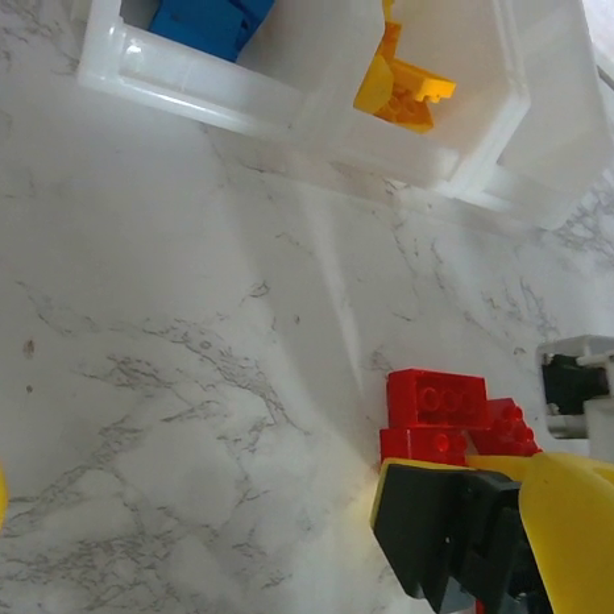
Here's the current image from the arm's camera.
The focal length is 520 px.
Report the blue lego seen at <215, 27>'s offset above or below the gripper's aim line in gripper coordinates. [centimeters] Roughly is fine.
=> up 7
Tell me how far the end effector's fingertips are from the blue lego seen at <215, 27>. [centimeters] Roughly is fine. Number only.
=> 23
